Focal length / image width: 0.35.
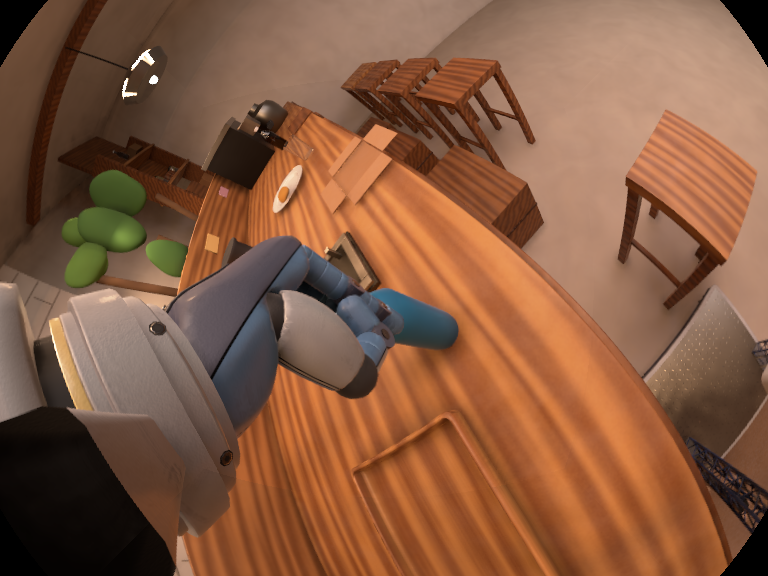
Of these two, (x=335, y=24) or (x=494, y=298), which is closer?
(x=494, y=298)

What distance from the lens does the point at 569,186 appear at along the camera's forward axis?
123.6cm

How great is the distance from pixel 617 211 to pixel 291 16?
370.8cm

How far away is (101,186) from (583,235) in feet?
7.801

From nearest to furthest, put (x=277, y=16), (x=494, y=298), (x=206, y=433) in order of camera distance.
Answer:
(x=206, y=433), (x=494, y=298), (x=277, y=16)

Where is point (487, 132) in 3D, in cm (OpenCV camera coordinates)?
(81.5, -122.5, 174.8)

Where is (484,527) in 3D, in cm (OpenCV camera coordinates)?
(12.7, 30.3, 22.3)

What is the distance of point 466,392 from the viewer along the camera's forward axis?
318mm

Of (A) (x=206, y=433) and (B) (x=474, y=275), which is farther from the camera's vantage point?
(B) (x=474, y=275)

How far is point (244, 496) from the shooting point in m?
0.409

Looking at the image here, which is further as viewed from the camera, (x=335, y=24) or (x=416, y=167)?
(x=335, y=24)

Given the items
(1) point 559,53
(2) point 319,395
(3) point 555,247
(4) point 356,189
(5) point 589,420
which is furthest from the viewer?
(1) point 559,53

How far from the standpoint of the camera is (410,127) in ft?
7.421

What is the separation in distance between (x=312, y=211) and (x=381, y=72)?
6.482 feet

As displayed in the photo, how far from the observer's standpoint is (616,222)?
100.8cm

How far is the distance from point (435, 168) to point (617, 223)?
1.101 meters

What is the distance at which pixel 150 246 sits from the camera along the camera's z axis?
726mm

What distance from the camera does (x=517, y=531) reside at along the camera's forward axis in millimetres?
183

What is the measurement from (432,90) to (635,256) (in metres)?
1.429

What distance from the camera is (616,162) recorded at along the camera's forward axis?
1.027 m

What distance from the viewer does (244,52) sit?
6.318 ft

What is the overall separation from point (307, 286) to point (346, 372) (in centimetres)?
6.4

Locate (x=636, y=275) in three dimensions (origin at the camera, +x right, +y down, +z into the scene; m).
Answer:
(1.240, -0.061, 0.893)
